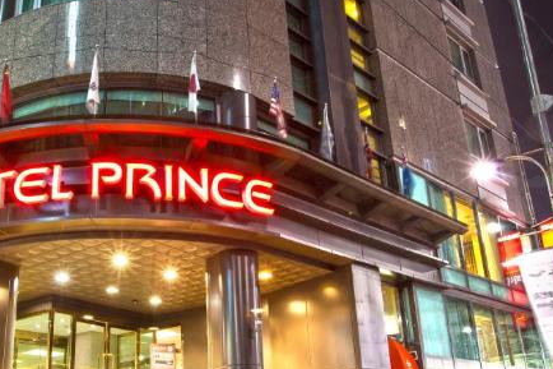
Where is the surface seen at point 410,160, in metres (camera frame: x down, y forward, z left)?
(-0.70, 19.25, -4.29)

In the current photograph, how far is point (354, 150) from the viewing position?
670 inches

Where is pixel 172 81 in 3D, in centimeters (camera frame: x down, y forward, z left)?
(-233, 1328, 242)

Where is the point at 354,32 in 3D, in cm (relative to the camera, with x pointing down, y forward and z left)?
(-516, 2081, -263)

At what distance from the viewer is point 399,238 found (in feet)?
53.4

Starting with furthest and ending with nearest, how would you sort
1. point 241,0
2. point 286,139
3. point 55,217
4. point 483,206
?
1. point 483,206
2. point 241,0
3. point 286,139
4. point 55,217

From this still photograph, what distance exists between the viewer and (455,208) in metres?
20.4

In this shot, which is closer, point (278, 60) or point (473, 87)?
point (278, 60)

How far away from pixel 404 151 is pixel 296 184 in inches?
256

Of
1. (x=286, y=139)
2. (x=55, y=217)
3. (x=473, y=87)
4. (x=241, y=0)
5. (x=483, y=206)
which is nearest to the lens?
(x=55, y=217)

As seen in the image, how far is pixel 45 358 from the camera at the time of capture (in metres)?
15.5

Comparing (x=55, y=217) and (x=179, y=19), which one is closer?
(x=55, y=217)

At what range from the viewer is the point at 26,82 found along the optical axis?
12.9 metres

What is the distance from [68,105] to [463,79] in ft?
59.1

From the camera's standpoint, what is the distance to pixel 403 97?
2046 centimetres

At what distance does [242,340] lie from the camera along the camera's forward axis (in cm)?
1143

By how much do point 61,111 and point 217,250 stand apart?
187 inches

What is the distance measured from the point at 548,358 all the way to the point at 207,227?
15.2m

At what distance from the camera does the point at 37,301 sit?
1573 cm

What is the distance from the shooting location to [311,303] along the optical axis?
48.3 ft

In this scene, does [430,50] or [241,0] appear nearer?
[241,0]

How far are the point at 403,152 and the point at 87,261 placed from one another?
10798mm

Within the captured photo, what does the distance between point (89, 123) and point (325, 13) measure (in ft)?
33.8
